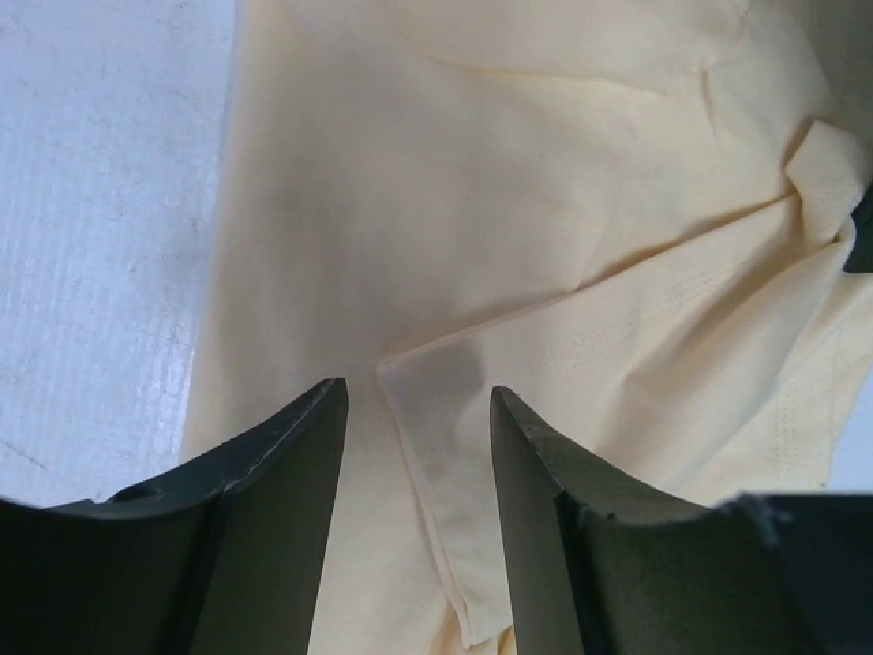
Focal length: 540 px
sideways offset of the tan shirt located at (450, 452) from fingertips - 0.011 m right.
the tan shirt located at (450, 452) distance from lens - 0.180 m.
